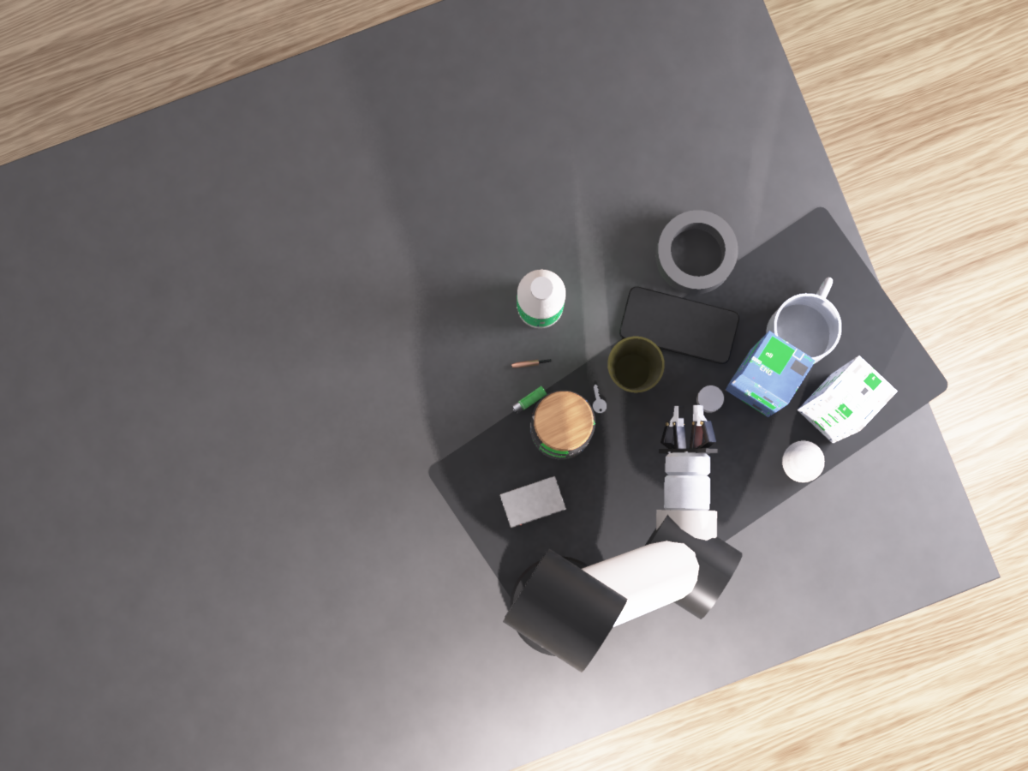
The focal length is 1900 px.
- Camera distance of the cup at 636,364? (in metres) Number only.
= 2.66
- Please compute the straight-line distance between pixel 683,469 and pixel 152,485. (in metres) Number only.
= 0.74
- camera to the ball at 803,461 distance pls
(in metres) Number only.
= 2.60
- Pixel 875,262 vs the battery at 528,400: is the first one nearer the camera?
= nope
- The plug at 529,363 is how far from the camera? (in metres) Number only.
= 2.66
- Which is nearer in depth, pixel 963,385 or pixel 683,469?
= pixel 683,469
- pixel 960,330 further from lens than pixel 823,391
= yep
